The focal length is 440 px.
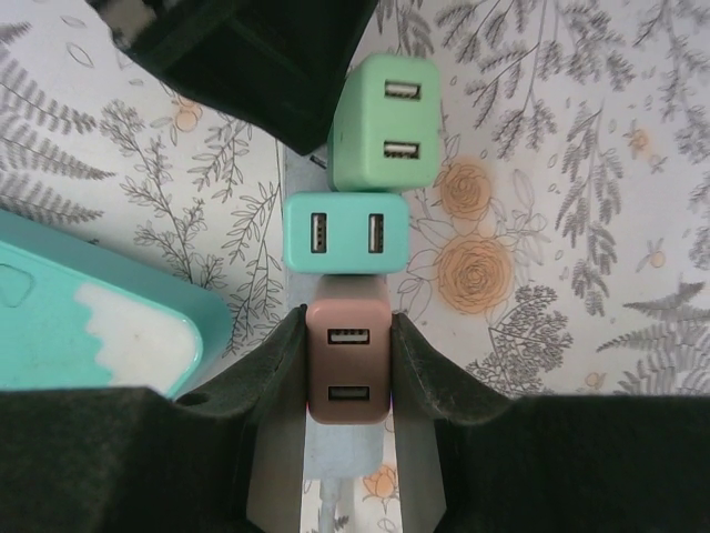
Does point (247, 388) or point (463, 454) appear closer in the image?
point (463, 454)

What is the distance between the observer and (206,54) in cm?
11.3

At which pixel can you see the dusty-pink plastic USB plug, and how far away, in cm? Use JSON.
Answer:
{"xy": [347, 372], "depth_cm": 12.9}

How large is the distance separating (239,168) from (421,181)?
9.9cm

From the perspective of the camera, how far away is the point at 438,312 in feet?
0.723

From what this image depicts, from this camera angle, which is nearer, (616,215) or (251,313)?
(251,313)

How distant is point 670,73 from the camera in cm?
22.4

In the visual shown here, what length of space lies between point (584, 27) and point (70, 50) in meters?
0.239

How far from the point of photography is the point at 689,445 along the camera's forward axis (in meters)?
0.032

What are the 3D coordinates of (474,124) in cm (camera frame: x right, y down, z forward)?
(5.7, -6.8, 21.3)

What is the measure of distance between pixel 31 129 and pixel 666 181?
1.012 ft

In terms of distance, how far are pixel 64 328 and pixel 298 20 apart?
13.2 centimetres

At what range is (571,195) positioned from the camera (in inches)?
8.80

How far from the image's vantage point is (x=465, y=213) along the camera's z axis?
8.53 inches

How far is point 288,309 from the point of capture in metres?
0.207

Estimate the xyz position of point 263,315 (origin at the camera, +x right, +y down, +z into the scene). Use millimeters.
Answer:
(-45, 24, 208)

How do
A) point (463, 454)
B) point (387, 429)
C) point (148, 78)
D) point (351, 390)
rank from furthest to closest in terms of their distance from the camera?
1. point (387, 429)
2. point (148, 78)
3. point (351, 390)
4. point (463, 454)

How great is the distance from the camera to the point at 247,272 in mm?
205
